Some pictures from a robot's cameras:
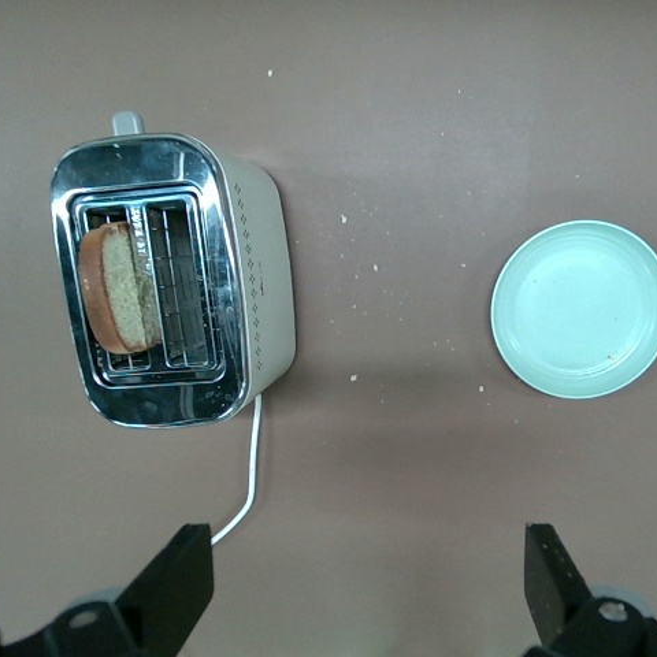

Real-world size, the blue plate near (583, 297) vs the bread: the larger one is the blue plate.
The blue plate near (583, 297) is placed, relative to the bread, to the right in this shot.
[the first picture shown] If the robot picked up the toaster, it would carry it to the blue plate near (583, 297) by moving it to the right in the frame.
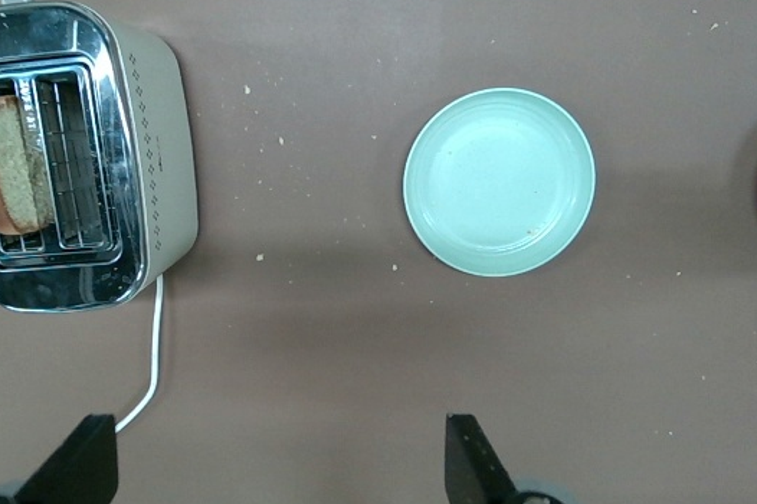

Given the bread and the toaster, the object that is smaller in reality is the bread.
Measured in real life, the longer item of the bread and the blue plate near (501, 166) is the blue plate.
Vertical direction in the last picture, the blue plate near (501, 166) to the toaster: up.
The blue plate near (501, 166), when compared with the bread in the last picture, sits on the right.
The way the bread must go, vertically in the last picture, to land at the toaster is up.
